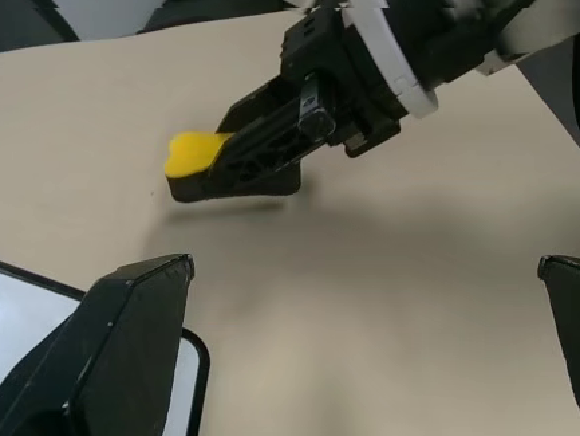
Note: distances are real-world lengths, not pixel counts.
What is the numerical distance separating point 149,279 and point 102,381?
0.02 m

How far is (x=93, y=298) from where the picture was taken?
0.07 m

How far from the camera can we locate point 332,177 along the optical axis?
1.024 feet

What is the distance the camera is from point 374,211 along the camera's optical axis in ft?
0.93

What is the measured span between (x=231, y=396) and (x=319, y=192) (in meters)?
0.13

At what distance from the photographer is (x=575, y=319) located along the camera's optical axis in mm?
88

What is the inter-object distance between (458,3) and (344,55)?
49 millimetres

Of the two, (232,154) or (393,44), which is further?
(232,154)

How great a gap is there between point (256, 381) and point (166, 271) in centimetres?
13.8

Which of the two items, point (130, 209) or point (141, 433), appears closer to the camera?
point (141, 433)

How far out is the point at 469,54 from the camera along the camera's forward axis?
0.21m

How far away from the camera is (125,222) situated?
1.031 ft

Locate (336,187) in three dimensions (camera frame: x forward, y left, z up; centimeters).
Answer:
(30.5, -2.7, 1.8)

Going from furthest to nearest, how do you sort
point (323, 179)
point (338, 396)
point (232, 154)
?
point (323, 179) > point (232, 154) > point (338, 396)

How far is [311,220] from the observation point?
11.34 inches

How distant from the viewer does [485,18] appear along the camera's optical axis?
20.6 centimetres

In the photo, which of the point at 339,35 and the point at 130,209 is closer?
the point at 339,35

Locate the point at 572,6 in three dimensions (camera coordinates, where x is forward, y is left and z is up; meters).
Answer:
(0.190, -0.105, 0.079)

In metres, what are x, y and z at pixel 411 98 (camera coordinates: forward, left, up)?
(0.218, -0.051, 0.050)

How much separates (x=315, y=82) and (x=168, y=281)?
0.15 metres

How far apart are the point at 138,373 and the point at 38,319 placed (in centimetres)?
14.0

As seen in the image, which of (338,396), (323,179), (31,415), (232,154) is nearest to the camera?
(31,415)

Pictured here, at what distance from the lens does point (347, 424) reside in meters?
0.20
